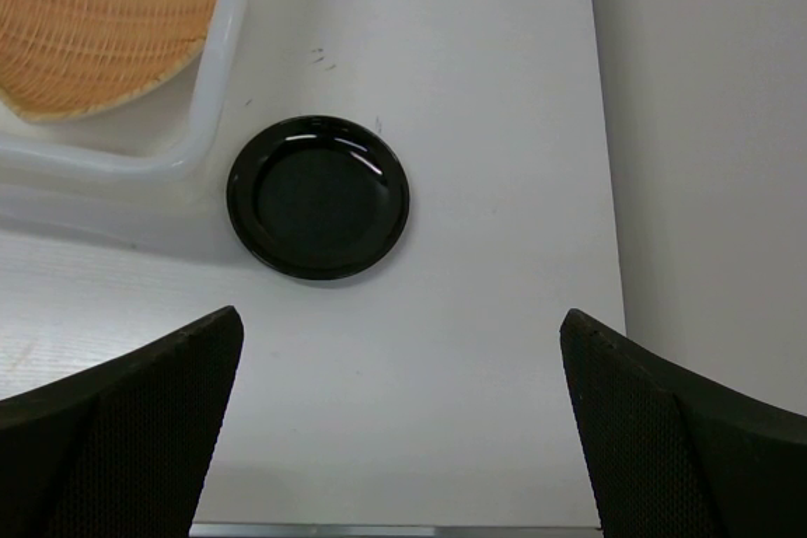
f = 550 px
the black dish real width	14.6 centimetres
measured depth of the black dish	46.0 centimetres
